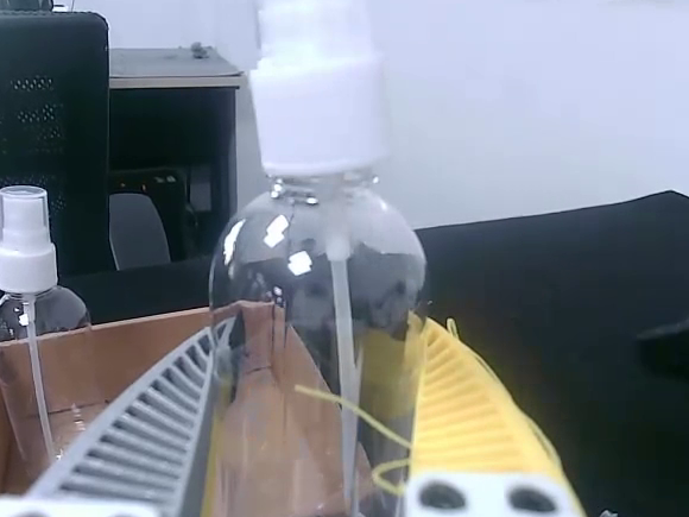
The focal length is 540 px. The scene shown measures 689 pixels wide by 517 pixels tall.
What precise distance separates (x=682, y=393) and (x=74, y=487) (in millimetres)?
423

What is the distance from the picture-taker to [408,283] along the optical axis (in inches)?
3.95

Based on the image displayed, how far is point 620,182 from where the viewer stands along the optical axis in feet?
2.752

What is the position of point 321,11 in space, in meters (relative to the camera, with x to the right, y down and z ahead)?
(-0.004, -0.040, 0.087)

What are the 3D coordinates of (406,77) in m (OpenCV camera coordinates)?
(0.145, -0.422, 1.260)

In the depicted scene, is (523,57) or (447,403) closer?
(447,403)

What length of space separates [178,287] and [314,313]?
1.311 feet

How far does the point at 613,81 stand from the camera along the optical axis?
0.826 metres

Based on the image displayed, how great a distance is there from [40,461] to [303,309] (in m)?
0.224

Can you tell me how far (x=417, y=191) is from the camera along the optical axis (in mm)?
1286

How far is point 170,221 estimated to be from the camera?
4.861 feet

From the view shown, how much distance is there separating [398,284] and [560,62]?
928 millimetres

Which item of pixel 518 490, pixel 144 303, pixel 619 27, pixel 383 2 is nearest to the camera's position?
pixel 518 490

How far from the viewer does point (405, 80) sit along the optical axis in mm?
1265

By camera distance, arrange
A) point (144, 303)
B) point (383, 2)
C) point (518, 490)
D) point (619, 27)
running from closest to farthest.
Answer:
point (518, 490) < point (144, 303) < point (619, 27) < point (383, 2)

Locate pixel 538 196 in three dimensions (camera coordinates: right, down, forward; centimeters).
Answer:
(34.0, -10.9, 96.6)

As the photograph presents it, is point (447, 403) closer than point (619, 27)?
Yes

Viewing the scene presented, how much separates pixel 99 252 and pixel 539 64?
30.58 inches

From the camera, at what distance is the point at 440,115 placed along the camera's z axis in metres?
1.174

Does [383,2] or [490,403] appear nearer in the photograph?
[490,403]

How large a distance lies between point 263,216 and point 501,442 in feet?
0.182

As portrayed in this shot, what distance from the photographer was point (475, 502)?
74mm

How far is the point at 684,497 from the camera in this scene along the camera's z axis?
30.7 centimetres
